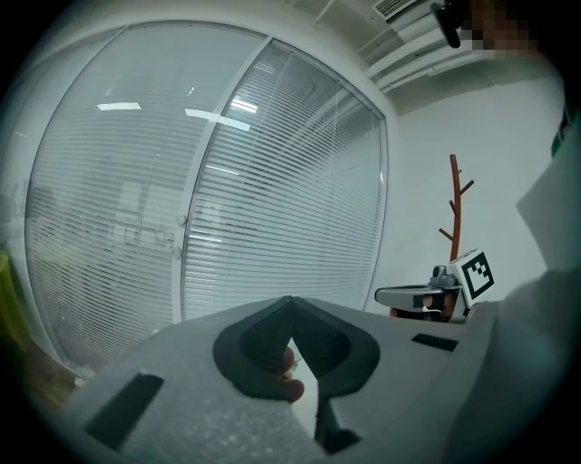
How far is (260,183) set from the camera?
0.499m

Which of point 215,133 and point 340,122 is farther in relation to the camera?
point 340,122

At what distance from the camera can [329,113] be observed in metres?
0.635

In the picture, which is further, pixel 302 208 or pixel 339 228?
pixel 339 228

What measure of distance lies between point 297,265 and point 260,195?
334 mm

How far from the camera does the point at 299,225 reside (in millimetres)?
589

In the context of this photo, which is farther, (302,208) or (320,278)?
(320,278)

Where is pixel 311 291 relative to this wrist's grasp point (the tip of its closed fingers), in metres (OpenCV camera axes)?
(0.099, 0.252, 0.536)

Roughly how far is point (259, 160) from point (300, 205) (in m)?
0.250

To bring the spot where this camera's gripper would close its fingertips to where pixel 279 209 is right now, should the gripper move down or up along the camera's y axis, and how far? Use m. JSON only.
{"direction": "up", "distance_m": 0.136}

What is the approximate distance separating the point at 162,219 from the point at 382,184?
1.265 meters

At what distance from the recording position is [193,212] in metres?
0.401

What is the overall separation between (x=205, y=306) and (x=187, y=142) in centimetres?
59.8

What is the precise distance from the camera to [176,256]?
1.209 ft

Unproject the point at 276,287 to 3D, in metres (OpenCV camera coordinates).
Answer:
(-0.059, 0.245, 0.556)

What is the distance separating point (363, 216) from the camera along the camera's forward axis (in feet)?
2.651

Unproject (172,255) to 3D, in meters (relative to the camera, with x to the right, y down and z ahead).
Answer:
(-0.388, 0.081, 0.364)

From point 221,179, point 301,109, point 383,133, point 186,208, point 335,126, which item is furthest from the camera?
point 383,133

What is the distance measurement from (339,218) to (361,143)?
1.883ft

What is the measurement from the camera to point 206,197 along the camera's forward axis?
0.418m

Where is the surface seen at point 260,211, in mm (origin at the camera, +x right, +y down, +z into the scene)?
(-114, -71, 508)

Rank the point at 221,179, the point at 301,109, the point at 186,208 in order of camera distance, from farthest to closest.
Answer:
the point at 301,109
the point at 221,179
the point at 186,208

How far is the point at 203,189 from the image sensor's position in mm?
412

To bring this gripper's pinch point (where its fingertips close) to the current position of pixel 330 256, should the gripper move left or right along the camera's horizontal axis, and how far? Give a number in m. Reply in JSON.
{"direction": "right", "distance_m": 0.203}

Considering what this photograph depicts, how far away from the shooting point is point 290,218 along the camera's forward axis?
0.566 metres

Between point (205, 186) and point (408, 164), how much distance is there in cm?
125.5

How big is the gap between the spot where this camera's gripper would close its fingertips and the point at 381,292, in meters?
0.161
